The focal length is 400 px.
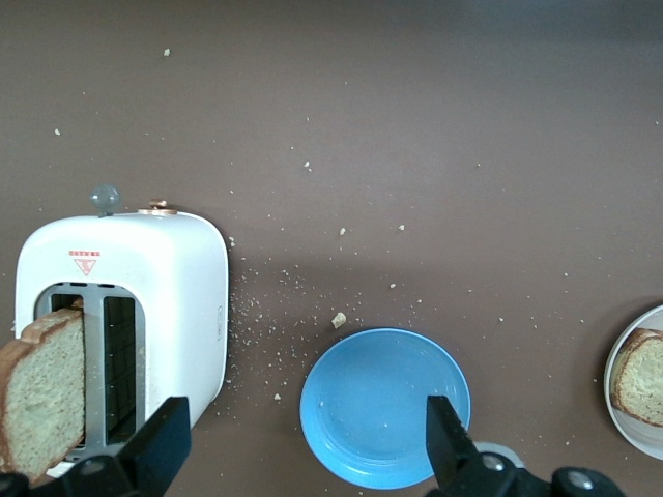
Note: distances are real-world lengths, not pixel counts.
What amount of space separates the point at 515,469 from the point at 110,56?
528 mm

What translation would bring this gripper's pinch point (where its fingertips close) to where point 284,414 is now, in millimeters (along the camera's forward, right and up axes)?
(325, -52, -136)

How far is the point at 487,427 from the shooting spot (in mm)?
489

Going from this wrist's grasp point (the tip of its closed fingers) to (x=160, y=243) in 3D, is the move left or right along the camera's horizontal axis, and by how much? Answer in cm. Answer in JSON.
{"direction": "left", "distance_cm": 12.9}

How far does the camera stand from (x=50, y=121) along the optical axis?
450 millimetres

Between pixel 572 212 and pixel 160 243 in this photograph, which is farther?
pixel 572 212

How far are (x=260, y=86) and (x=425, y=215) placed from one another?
23.6cm

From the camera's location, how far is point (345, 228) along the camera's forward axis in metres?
0.463

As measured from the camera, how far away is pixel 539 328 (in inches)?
18.70

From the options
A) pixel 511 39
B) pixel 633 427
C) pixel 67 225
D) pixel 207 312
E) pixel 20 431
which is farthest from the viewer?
pixel 633 427

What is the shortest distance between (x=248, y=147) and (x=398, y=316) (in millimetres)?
261

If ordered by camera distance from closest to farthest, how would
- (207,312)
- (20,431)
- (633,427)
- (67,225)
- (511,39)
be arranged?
1. (20,431)
2. (67,225)
3. (207,312)
4. (511,39)
5. (633,427)

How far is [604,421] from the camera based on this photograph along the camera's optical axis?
48.8 centimetres

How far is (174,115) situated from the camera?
0.449m

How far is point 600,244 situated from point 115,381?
1.716 feet

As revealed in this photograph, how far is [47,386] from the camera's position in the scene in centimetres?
28.1

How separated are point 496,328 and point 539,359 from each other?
0.066m

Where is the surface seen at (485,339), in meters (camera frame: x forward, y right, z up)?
(0.477, 0.179, -0.103)

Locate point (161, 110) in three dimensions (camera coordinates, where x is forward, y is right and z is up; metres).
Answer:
(0.449, -0.196, 0.161)

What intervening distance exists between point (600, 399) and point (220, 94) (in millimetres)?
576

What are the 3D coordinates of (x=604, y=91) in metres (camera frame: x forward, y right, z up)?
(0.444, 0.301, 0.180)

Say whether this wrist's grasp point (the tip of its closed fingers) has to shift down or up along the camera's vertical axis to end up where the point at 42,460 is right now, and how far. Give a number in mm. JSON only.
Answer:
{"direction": "down", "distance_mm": 84}

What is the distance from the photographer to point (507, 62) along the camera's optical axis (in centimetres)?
44.1

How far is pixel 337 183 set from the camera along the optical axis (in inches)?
18.02

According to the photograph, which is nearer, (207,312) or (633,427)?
(207,312)

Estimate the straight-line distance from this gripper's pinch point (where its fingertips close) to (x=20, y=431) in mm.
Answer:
222

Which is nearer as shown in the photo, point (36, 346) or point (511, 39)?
point (36, 346)
